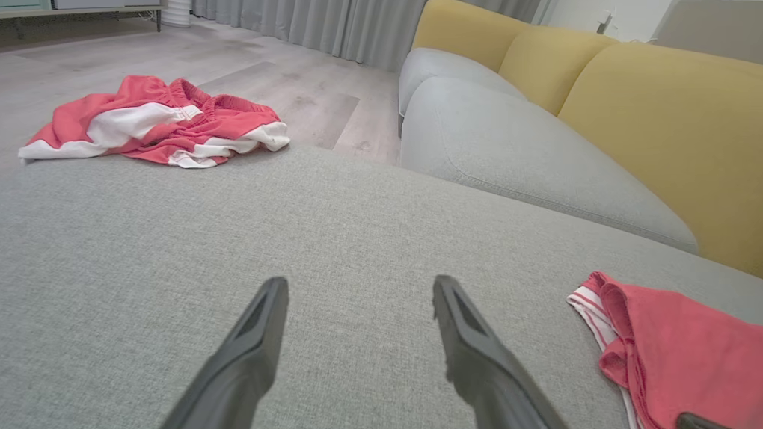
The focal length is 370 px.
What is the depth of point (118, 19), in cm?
251.4
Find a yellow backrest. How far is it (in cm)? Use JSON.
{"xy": [715, 125], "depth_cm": 77.5}
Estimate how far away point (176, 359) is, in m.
0.19
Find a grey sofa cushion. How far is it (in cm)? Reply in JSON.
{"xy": [486, 142], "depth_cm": 75.9}
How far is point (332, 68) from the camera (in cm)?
289.4
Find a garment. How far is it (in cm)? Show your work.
Pixel: (160, 123)
Opposite edges: (53, 116), (286, 128)
Size in the image = √((286 − 53)² + (128 − 116)²) = 233 px
Actual size ≈ 24.1 cm
Depth = focal length × actual size ÷ size in the image = 370 × 24.1 ÷ 233 = 38.3 cm
